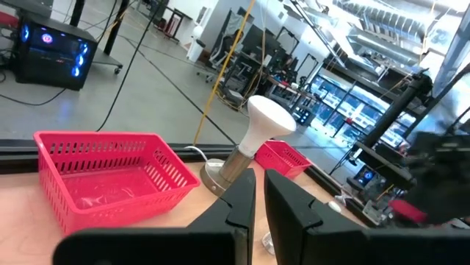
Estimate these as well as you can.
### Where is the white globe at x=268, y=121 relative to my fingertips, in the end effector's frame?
right by 37 mm, down by 48 mm, forward by 252 mm

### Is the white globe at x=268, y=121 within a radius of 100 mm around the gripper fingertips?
nope

